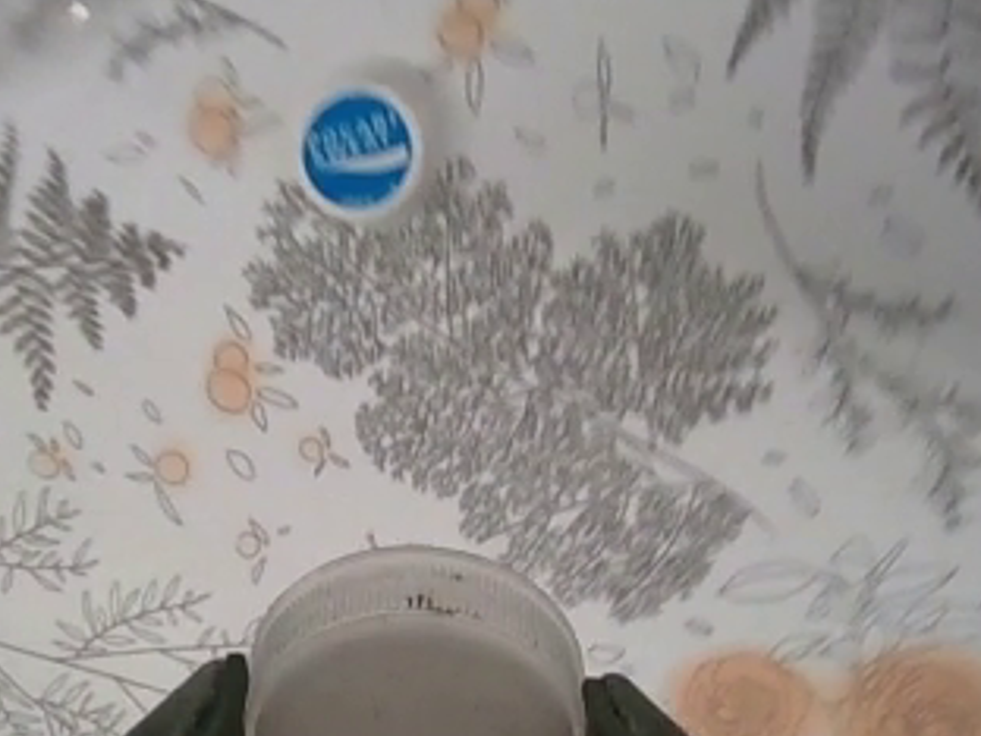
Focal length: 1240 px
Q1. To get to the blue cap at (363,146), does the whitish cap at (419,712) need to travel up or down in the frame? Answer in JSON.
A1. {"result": "up"}

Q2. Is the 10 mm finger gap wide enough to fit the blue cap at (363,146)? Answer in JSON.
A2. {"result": false}

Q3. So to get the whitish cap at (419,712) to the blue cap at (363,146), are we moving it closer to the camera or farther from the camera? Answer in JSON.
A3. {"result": "farther"}

